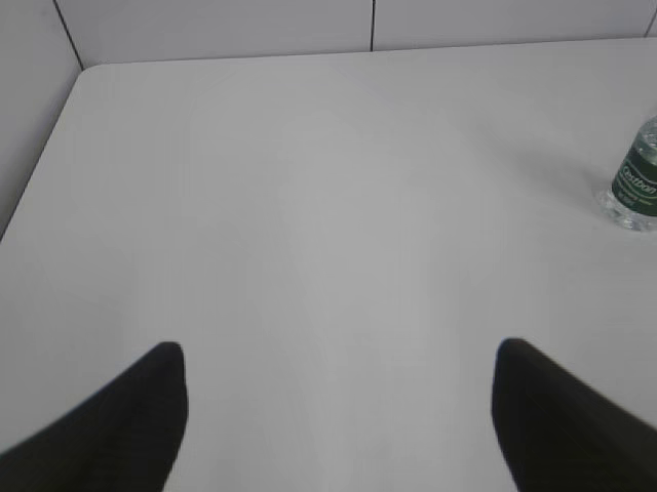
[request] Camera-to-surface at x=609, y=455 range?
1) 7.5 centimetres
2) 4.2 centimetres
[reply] 1)
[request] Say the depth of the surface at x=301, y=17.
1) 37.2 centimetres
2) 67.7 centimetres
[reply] 2)
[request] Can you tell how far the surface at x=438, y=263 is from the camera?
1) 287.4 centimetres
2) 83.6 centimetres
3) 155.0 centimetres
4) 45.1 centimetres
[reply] 4)
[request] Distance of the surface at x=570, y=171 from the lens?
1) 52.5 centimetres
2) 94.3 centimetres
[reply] 1)
